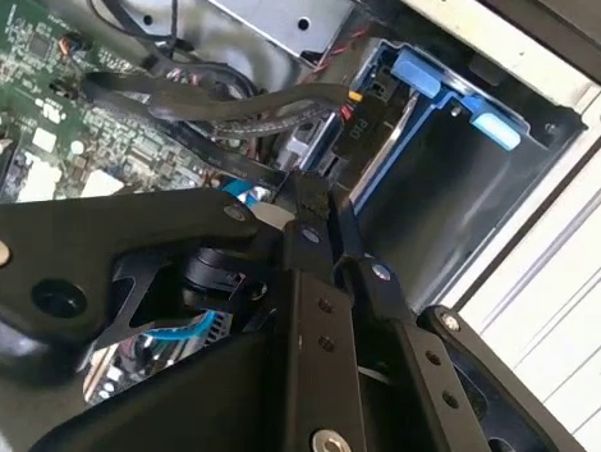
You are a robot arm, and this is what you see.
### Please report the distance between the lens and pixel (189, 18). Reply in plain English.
Seen from the camera, pixel (189, 18) lies at a depth of 29.9cm.

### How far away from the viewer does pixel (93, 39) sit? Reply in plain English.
From the lens, pixel (93, 39) is about 30.1cm away.

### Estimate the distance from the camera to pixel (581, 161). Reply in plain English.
The image puts pixel (581, 161) at a depth of 15.8cm.

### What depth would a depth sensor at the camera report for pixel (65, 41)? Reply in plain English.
The image puts pixel (65, 41) at a depth of 29.1cm.

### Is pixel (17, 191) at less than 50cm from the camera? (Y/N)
Y.

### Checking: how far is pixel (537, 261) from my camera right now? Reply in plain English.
Pixel (537, 261) appears at a camera distance of 35.3cm.

